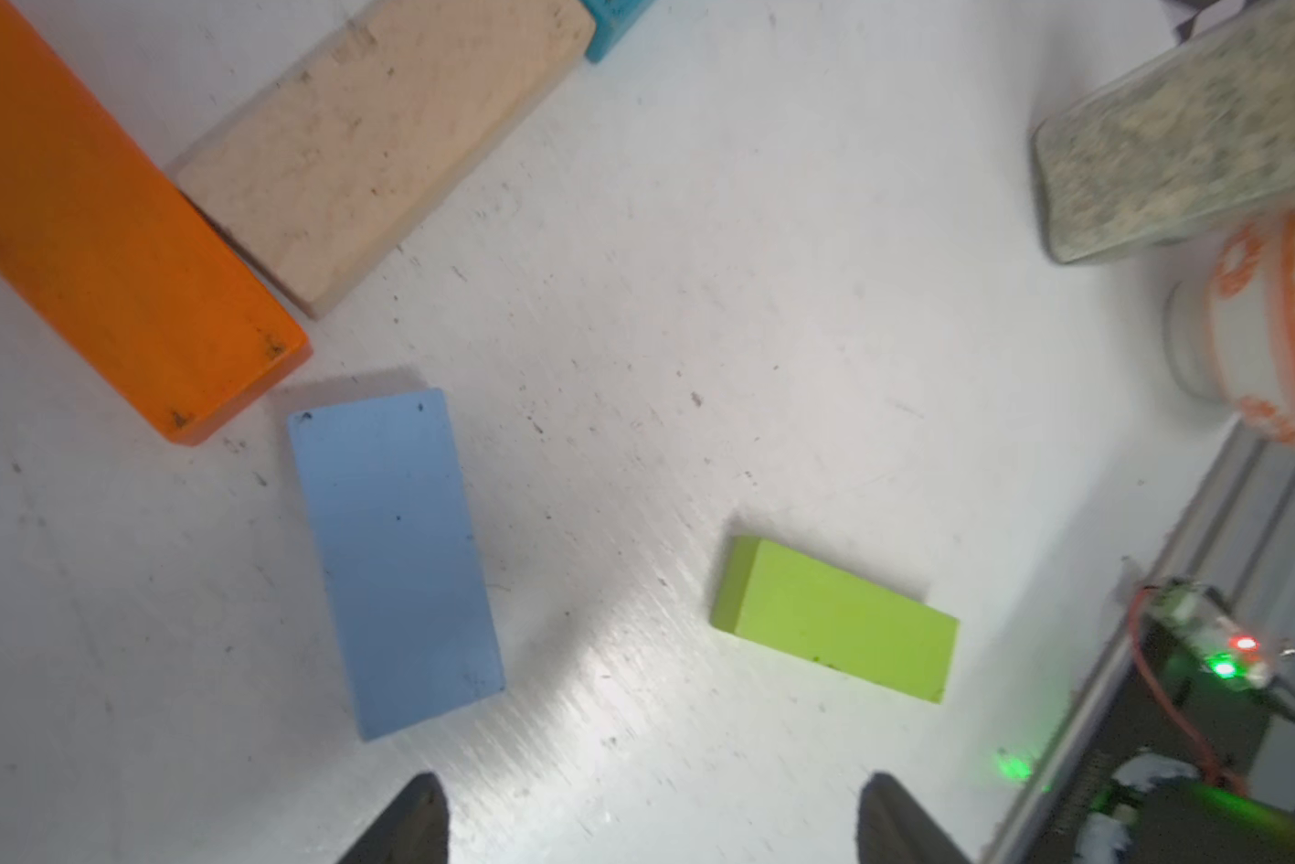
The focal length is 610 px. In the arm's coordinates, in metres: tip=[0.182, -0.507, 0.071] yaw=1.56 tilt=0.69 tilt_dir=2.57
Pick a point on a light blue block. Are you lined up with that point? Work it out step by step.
Light blue block: at (396, 565)
Where the gripper would land if it went straight down: (534, 697)
Offset right in the image ≈ -0.031 m
Offset up in the image ≈ 0.029 m
Image right, in the arm's axes = (cos(yaw), sin(yaw)) = (cos(1.56), sin(1.56)) = (0.011, 1.000)
Image up, in the arm's axes = (-sin(yaw), cos(yaw)) = (-1.000, 0.011)
Move = offset right × image right + offset up × image up = -0.031 × (0.011, 1.000) + 0.029 × (-1.000, 0.011) = (-0.029, -0.031) m
New position = tip + move = (0.182, -0.507) + (-0.029, -0.031) = (0.153, -0.538) m
Distance to move = √((-0.029)² + (-0.031)²) = 0.042 m
Lined up (within 0.02 m)? 0.042 ≥ 0.02, so no
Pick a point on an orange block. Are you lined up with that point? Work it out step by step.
Orange block: at (1, 142)
Where the gripper would land if it went straight down: (534, 697)
Offset right in the image ≈ -0.091 m
Offset up in the image ≈ 0.092 m
Image right, in the arm's axes = (cos(yaw), sin(yaw)) = (cos(1.56), sin(1.56)) = (0.011, 1.000)
Image up, in the arm's axes = (-sin(yaw), cos(yaw)) = (-1.000, 0.011)
Move = offset right × image right + offset up × image up = -0.091 × (0.011, 1.000) + 0.092 × (-1.000, 0.011) = (-0.093, -0.090) m
New position = tip + move = (0.182, -0.507) + (-0.093, -0.090) = (0.089, -0.597) m
Distance to move = √((-0.093)² + (-0.090)²) = 0.129 m
Lined up (within 0.02 m)? 0.129 ≥ 0.02, so no
